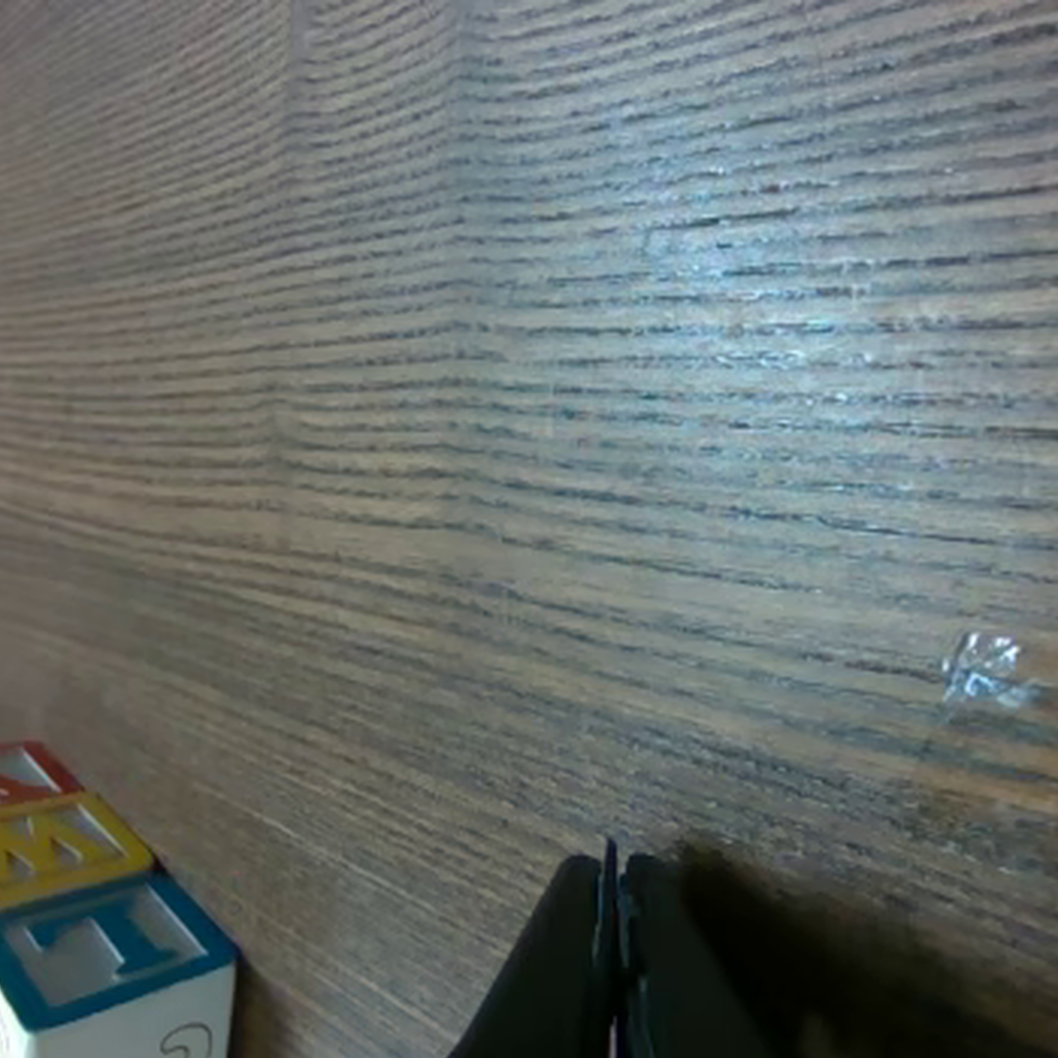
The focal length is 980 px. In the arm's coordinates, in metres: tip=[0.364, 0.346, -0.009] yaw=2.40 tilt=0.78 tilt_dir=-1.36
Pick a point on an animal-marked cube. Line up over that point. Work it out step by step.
Animal-marked cube: at (95, 968)
Going straight down, the gripper lands at: (649, 888)
Error right in the image ≈ -0.090 m
Error up in the image ≈ -0.029 m
Image right, in the arm's axes = (cos(yaw), sin(yaw)) = (cos(2.40), sin(2.40)) = (-0.737, 0.675)
Image up, in the arm's axes = (-sin(yaw), cos(yaw)) = (-0.675, -0.737)
Move = error right · image right + error up · image up = -0.090 · (-0.737, 0.675) + (-0.029) · (-0.675, -0.737) = (0.086, -0.039) m
Target = tip + move = (0.364, 0.346) + (0.086, -0.039) = (0.450, 0.307) m
Length of the move = √(0.086² + (-0.039)²) = 0.094 m
Lined up to begin with (within 0.02 m)? 0.094 ≥ 0.02, so no
